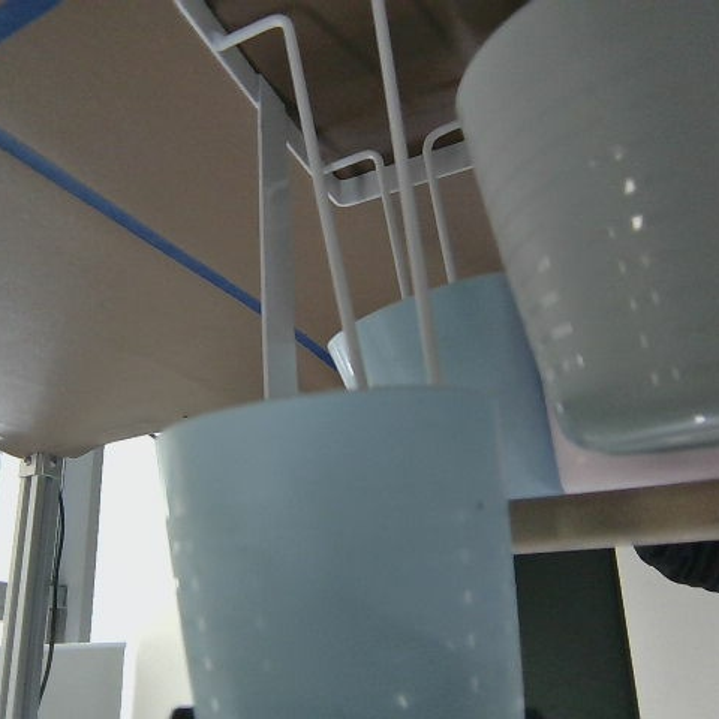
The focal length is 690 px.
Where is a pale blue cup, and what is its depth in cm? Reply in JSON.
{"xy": [340, 535], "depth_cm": 9.8}
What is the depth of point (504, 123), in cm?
14.3
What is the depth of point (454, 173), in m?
0.291
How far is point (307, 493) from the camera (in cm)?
9.9
